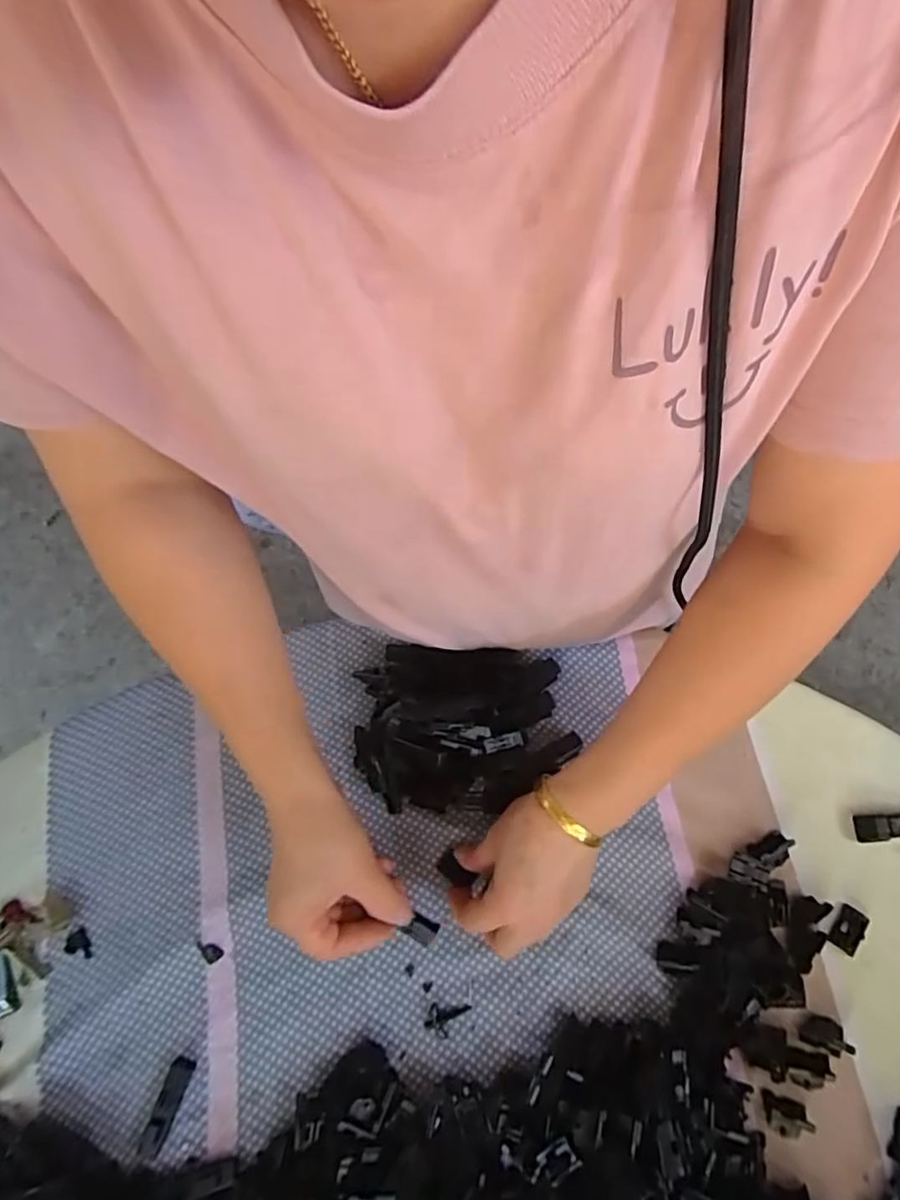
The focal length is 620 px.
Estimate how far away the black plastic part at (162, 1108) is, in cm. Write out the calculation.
Edges: (187, 1056), (144, 1161)
Actual span ~ 7.1 cm
Span in the image = sqrt((187 - 144)**2 + (1161 - 1056)**2) = 113 px
Distance = focal length * actual span / span in the image = 620 * 7.1 / 113 = 39.0 cm
